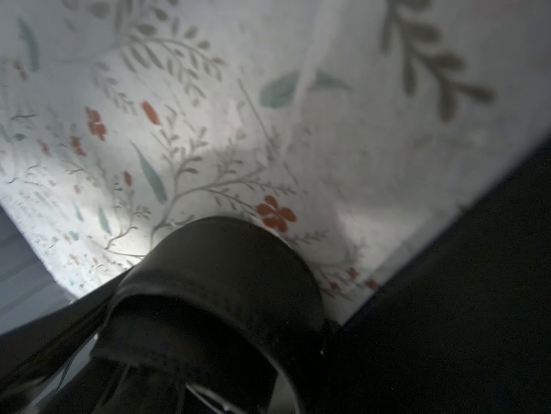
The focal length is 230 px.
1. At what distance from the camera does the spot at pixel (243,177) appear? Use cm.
8.3
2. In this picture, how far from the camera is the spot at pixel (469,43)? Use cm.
4.4
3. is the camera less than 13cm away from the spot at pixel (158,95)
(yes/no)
yes
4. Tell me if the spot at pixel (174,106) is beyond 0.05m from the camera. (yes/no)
yes
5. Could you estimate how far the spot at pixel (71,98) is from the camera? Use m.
0.113
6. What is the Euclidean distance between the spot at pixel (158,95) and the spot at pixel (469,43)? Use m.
0.090
